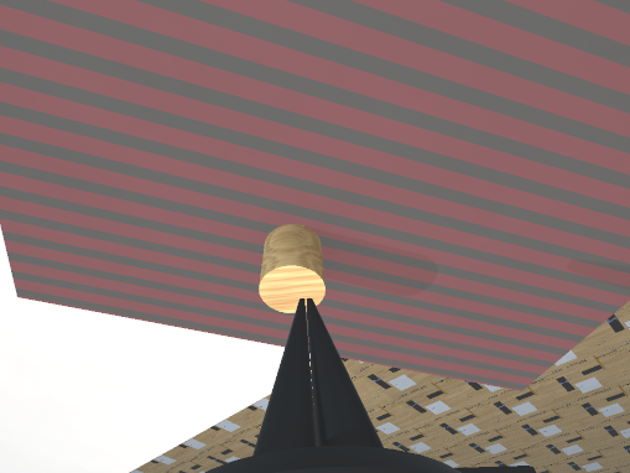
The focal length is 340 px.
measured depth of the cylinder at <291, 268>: 17 cm
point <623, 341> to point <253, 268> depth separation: 136 cm
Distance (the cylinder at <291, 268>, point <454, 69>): 12 cm
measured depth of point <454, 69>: 15 cm
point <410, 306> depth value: 24 cm
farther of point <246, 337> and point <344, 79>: point <246, 337>
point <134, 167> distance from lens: 17 cm
